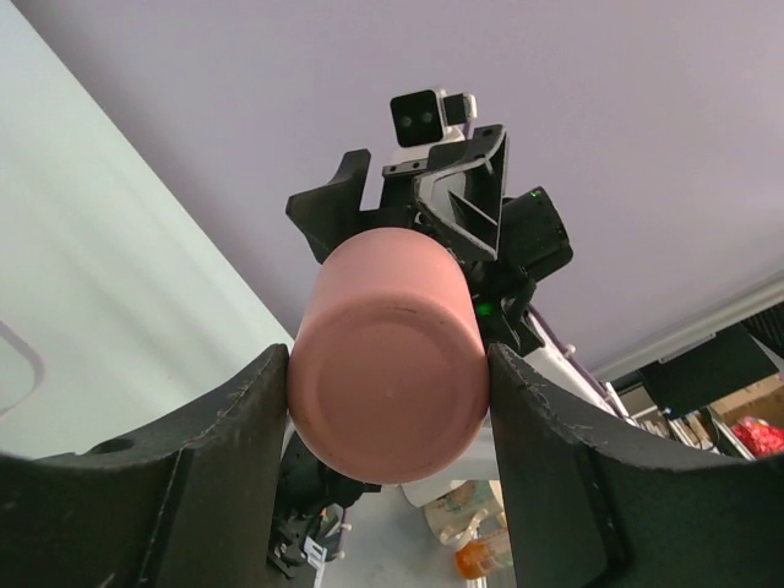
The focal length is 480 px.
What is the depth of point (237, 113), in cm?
73.0
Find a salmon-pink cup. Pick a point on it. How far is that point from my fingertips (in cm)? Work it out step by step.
Where the fingertips would meet: pixel (390, 354), depth: about 14.9 cm
Salmon-pink cup: pixel (387, 366), depth: about 13.6 cm
Ahead = object depth - fingertip depth = 13.6 - 14.9 = -1.3 cm
Right of the fingertips: about -0.1 cm
Down from the fingertips: about 0.2 cm
Distance = sqrt(ahead^2 + right^2 + down^2) = sqrt((-1.3)^2 + (-0.1)^2 + 0.2^2) = 1.3 cm
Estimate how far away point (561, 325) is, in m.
0.89
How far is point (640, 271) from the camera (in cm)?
83.9
